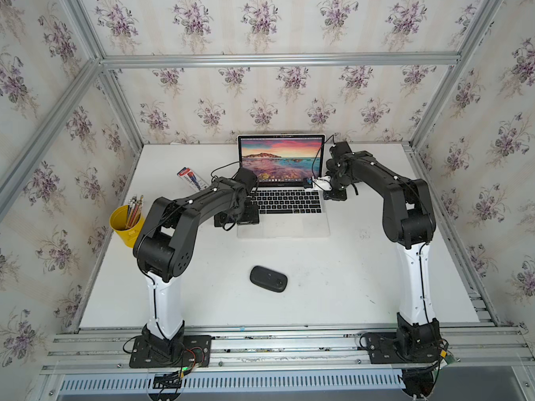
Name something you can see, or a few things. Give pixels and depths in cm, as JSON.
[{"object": "pencils in cup", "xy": [134, 208], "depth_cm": 84.0}, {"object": "aluminium mounting rail", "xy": [66, 353], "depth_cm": 75.3}]
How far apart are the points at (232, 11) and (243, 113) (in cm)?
38.4
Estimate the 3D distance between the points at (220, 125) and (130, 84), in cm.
36.3
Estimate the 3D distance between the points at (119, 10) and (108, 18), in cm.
4.4
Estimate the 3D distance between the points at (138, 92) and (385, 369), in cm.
117.0
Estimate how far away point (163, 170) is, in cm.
114.2
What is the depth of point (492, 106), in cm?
89.7
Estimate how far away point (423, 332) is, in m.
0.649
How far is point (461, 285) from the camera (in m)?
0.864
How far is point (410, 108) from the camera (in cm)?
115.7
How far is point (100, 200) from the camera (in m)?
0.991
